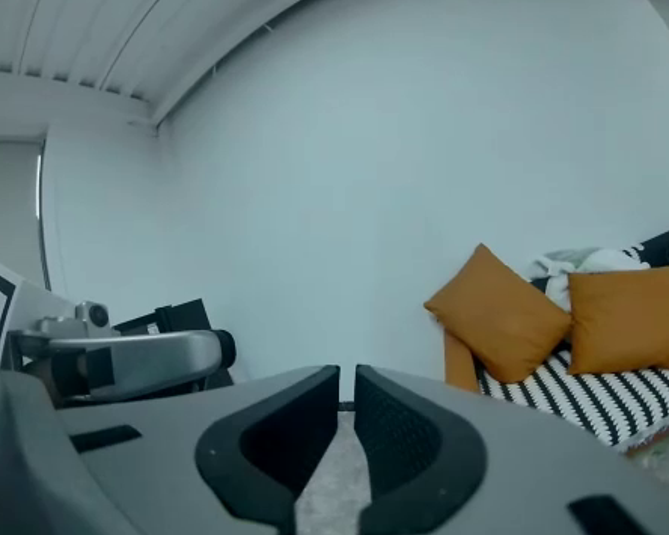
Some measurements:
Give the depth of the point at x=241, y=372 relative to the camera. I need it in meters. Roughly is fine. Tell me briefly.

Somewhere near 1.8 meters.

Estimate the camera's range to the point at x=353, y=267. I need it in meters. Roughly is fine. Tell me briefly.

Its depth is about 1.2 meters.

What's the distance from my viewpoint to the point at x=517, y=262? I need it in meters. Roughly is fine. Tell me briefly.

Looks like 0.9 meters.

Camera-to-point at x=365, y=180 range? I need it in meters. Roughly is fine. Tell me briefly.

About 1.1 meters from the camera.

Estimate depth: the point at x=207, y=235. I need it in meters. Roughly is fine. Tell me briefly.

That's 1.7 meters.

